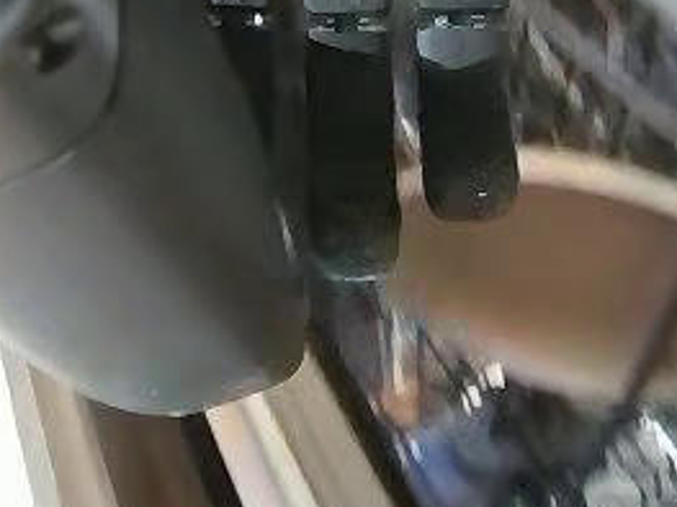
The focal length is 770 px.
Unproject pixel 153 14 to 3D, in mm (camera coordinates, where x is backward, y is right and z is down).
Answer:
(-60, -15, -19)

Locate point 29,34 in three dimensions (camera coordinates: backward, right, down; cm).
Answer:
(-4.9, -2.1, -1.5)

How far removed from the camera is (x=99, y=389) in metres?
0.090

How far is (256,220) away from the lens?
0.271ft

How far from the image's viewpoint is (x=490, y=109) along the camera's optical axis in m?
0.131

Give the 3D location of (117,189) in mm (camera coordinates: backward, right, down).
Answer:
(-62, -18, -5)

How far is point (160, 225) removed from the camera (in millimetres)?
68

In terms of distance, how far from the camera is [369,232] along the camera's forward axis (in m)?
0.134

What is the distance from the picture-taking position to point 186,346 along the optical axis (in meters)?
0.084

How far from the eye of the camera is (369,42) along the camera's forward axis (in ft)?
0.423

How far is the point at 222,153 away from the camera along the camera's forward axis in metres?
0.073

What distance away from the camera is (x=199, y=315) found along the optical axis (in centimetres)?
8.1
